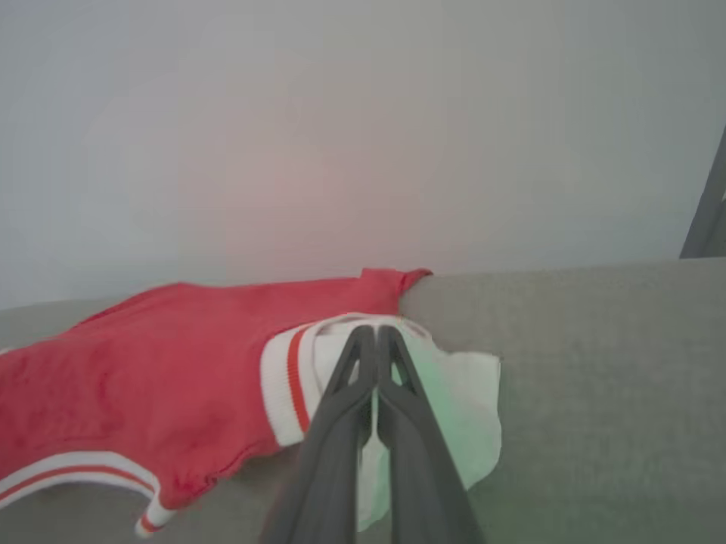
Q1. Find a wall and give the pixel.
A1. [265, 113]

